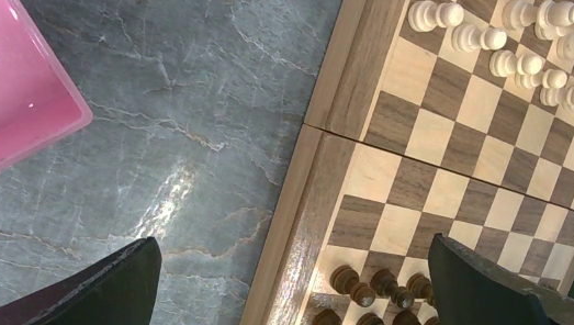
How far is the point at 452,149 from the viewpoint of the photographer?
28.7 centimetres

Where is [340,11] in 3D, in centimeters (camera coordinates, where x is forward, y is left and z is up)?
(25.7, -2.9, 8.1)

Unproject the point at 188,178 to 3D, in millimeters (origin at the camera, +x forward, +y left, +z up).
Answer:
(242, 50, -8)

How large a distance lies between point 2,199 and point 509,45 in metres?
0.286

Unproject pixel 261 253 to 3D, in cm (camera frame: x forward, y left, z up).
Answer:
(27.2, 1.4, -5.2)

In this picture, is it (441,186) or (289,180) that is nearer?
(289,180)

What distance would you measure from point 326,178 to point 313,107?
1.56 inches

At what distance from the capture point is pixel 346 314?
0.917ft

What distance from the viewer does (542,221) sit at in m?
0.348

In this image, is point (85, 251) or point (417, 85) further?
point (417, 85)

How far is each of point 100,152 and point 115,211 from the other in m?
0.030

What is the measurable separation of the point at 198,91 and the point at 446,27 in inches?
5.50

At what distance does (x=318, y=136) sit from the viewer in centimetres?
24.9

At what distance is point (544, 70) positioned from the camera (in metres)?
0.308

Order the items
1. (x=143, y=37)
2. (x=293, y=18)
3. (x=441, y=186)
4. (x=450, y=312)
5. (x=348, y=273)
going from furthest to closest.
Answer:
(x=441, y=186), (x=348, y=273), (x=293, y=18), (x=143, y=37), (x=450, y=312)

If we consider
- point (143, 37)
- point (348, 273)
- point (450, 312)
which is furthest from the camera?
point (348, 273)

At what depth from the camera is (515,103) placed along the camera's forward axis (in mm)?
303

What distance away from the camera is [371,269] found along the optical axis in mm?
280

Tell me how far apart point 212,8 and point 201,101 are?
0.145 ft

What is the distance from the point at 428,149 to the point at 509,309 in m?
0.194

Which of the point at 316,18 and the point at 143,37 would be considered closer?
the point at 143,37

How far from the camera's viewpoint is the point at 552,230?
35.7 centimetres

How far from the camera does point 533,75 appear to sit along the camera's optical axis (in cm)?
30.2
